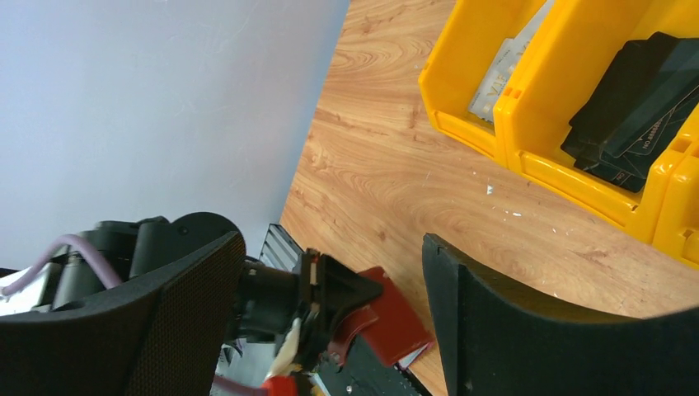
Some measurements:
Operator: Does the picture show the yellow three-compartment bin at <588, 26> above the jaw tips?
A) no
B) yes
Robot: B
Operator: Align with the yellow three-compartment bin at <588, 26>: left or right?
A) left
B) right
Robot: B
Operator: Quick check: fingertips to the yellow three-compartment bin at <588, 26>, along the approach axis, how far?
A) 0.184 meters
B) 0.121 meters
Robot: A
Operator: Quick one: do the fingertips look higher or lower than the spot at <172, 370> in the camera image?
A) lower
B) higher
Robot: B
